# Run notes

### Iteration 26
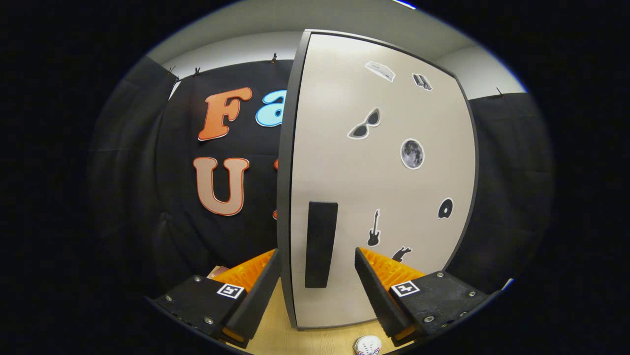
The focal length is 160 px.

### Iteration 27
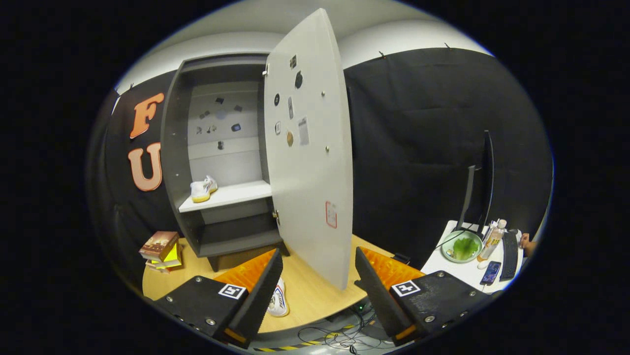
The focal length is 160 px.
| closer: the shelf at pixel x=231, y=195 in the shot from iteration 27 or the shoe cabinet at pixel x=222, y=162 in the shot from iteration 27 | shelf |
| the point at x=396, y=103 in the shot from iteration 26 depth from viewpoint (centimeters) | 17.1 |
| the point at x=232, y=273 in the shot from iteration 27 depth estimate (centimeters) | 8.8 |
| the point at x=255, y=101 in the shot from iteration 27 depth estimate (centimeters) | 65.3 |
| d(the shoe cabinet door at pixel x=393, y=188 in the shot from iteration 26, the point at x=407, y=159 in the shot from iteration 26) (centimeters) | 4.7 |
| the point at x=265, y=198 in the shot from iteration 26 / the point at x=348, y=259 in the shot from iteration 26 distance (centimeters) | 48.8 |
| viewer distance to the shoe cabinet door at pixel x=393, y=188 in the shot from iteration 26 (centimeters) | 18.3 |
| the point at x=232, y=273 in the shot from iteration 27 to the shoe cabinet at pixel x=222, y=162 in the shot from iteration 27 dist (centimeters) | 68.6 |
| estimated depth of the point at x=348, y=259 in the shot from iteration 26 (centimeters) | 18.9 |
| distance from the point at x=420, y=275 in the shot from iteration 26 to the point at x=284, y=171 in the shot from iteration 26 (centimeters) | 16.2 |
